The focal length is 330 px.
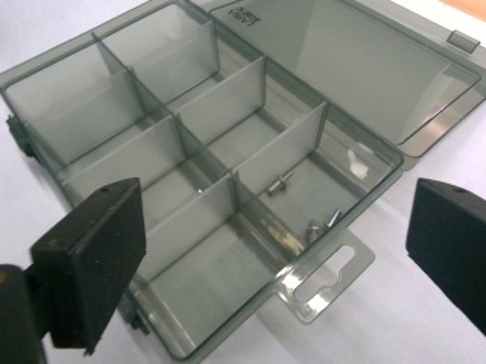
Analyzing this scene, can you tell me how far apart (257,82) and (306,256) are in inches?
4.51

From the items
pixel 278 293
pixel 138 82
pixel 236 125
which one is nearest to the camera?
pixel 278 293

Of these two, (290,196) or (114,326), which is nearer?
(114,326)

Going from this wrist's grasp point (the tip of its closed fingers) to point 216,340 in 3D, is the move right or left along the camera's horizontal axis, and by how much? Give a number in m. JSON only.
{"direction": "left", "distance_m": 0.019}

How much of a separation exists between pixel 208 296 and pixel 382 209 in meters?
0.105

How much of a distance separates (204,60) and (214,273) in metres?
0.143

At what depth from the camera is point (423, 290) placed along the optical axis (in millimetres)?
161

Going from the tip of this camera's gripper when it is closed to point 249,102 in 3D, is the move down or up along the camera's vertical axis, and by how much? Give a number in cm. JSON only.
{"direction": "up", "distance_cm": 5.7}

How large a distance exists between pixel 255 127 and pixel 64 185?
0.380ft

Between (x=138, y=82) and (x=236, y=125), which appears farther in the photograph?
(x=236, y=125)

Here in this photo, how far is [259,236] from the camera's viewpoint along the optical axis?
0.578ft

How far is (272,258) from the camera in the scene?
17.1 centimetres

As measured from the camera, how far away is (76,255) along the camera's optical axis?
62 millimetres

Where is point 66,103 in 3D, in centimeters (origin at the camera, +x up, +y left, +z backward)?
(4.3, 9.7, -18.1)

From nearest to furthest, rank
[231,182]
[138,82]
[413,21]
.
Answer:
[231,182] < [138,82] < [413,21]

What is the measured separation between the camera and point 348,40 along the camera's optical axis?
253 mm

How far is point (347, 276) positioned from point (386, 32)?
210 mm

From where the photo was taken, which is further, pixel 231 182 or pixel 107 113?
pixel 107 113

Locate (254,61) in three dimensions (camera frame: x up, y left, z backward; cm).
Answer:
(7.6, -0.7, -20.7)

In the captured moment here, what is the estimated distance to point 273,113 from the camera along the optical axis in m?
0.220

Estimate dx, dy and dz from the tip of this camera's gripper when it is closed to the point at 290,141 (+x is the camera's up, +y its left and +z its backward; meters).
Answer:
(0.027, -0.015, -0.059)

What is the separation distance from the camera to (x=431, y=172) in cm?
19.3

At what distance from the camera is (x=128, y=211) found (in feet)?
0.281

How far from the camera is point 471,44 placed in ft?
0.759

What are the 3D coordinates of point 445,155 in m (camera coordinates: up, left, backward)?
(0.016, -0.123, -0.198)

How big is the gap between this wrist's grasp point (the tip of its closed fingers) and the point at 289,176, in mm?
84

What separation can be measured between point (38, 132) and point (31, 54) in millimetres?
132
